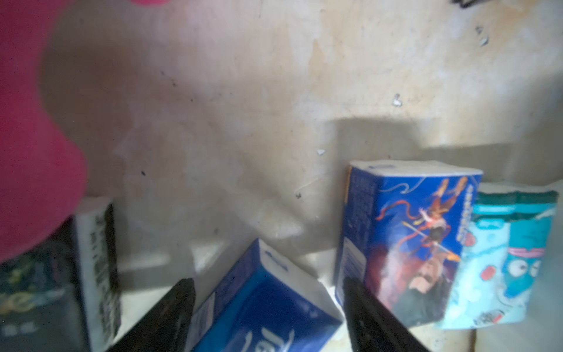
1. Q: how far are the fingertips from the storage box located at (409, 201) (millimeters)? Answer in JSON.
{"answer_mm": 70}
